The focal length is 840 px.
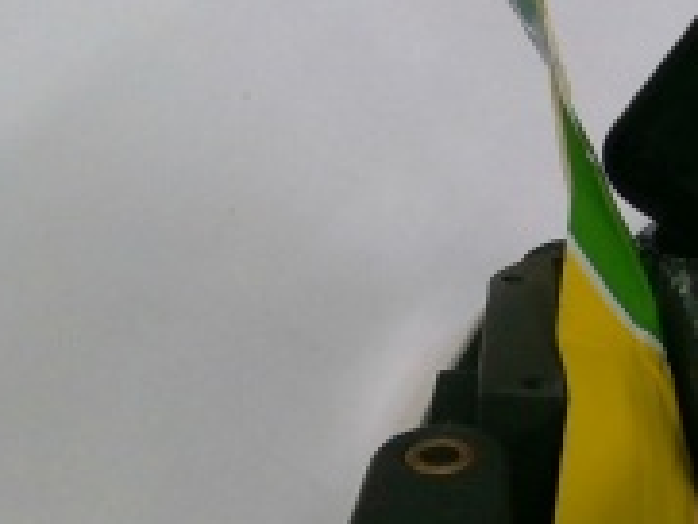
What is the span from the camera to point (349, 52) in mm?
316

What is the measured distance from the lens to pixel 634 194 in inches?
7.90

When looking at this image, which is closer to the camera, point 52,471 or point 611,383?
point 611,383

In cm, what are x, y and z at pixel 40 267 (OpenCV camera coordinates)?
(-9.2, 0.2, 27.9)

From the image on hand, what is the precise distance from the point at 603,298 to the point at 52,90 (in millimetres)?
244

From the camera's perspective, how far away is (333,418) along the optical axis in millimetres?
271

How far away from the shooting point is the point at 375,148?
0.304 m

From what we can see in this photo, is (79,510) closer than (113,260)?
Yes

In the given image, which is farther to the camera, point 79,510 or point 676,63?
point 79,510

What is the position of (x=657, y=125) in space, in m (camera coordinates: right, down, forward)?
(0.070, -0.032, 0.183)

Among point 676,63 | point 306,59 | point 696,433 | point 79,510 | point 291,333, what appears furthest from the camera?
point 306,59

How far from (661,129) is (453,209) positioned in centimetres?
12.2

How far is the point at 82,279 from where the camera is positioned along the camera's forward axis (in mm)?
279

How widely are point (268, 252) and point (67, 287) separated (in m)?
0.060

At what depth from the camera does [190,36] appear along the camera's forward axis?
31.1cm

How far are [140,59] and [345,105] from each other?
69mm

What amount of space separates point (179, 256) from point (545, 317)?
203mm

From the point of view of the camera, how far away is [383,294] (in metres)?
0.287

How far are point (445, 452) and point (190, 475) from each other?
0.200m

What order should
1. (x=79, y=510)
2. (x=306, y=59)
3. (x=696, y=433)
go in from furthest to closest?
(x=306, y=59) > (x=79, y=510) > (x=696, y=433)

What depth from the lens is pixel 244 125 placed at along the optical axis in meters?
0.302

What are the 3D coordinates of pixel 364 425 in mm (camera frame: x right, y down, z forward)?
(6, 53, 271)

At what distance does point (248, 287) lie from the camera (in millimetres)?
283
